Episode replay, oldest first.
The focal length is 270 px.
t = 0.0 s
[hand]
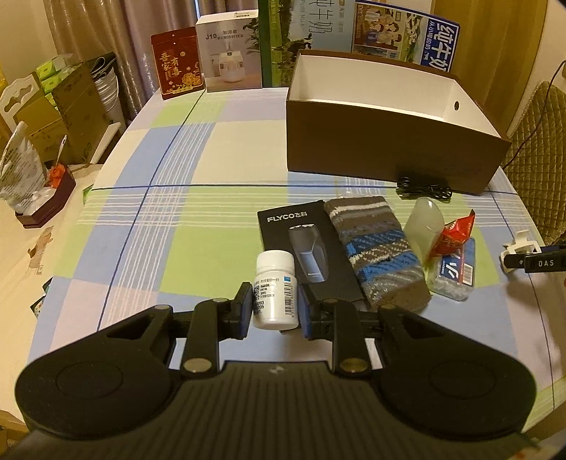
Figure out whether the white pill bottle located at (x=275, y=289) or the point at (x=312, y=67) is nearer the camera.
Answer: The white pill bottle located at (x=275, y=289).
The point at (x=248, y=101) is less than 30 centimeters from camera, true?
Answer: No.
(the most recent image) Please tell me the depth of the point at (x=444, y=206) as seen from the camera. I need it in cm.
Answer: 35.5 centimeters.
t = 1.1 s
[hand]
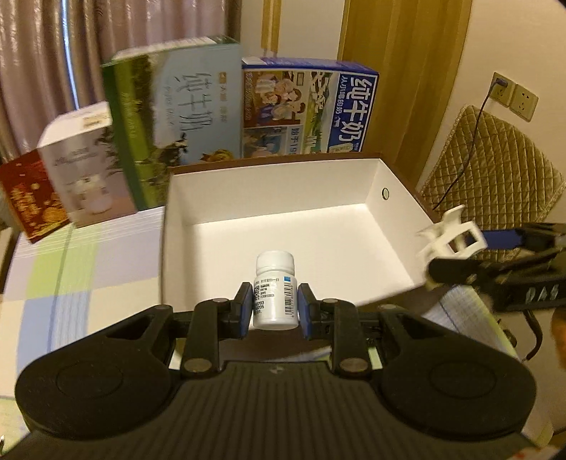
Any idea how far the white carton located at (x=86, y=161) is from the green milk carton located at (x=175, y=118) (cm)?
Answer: 16.0 centimeters.
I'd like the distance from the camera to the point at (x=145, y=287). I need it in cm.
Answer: 34.0 centimeters.
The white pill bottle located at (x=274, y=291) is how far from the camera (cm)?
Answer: 13.4 centimeters.
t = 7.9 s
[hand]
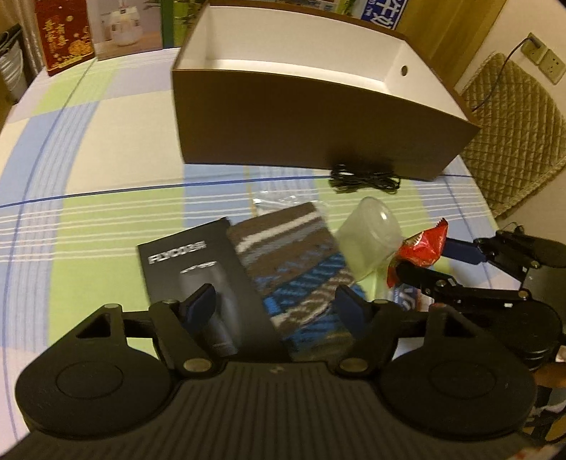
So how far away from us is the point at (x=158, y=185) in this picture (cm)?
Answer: 25.8 centimeters.
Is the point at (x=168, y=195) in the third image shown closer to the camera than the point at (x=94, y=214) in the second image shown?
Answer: Yes.
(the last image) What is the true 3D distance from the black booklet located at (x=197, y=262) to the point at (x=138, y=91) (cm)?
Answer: 30.3 centimeters.
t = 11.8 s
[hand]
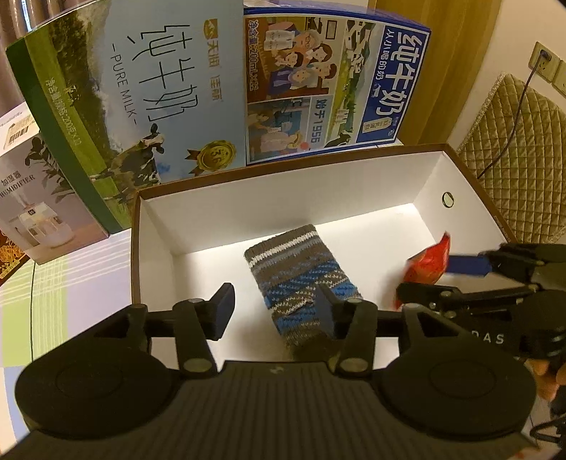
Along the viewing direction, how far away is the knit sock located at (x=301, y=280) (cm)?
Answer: 26.9 centimeters.
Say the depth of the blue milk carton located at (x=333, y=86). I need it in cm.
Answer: 31.1 centimeters.
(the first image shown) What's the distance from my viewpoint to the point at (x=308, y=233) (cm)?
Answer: 27.5 centimeters.
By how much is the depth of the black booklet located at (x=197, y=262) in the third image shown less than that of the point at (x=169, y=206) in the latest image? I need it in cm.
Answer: 3.9 centimeters.
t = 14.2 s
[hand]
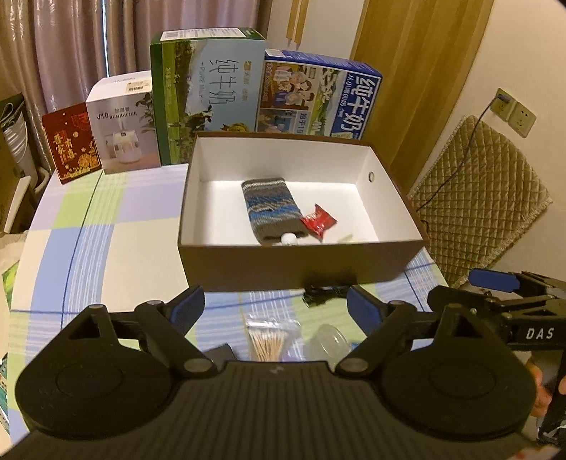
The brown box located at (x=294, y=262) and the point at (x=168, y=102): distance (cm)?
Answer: 36.3 centimeters.
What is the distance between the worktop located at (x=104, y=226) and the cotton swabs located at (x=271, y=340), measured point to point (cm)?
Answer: 35.1 centimeters.
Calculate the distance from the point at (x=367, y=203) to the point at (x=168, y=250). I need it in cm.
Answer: 39.3 centimeters.
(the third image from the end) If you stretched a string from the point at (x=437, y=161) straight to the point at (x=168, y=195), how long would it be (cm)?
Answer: 32.9 centimeters.
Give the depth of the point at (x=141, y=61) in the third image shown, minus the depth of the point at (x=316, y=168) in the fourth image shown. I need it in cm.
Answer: 11.1 centimeters.
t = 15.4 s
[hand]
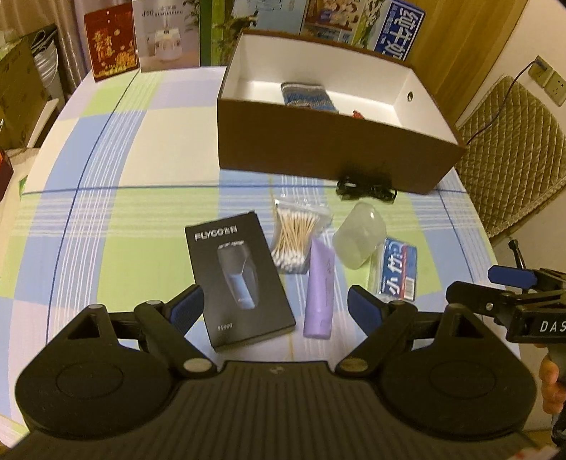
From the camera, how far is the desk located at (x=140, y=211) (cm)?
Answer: 30.8 centimeters.
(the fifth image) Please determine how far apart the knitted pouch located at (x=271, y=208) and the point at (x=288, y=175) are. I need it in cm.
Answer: 10.3 centimeters.
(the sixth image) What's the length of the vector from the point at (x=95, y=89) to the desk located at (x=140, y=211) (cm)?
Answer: 36.2 centimeters.
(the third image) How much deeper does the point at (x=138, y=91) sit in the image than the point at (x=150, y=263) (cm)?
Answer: 13.7 centimeters.
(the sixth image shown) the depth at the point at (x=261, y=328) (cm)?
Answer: 22.5 centimeters.
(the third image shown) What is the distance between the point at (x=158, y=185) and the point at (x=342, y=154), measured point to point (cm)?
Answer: 20.4 centimeters.
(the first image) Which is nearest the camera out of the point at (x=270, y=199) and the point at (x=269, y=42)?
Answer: The point at (x=270, y=199).
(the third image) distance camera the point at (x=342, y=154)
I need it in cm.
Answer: 28.4 centimeters.
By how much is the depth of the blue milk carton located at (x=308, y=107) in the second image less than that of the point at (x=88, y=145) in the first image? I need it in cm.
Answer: 46.7 centimeters.
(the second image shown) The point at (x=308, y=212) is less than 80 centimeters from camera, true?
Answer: Yes.
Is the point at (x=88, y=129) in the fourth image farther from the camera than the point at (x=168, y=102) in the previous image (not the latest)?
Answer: No.
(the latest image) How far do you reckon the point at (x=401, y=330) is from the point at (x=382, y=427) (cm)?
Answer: 4.4 centimeters.
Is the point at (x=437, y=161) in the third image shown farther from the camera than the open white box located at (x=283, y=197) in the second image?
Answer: No.
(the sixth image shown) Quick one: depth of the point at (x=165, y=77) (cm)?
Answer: 44.7 centimeters.
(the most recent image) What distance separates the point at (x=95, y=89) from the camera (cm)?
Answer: 40.4 centimeters.
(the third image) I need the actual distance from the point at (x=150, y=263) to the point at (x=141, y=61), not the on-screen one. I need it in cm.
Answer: 39.7 centimeters.
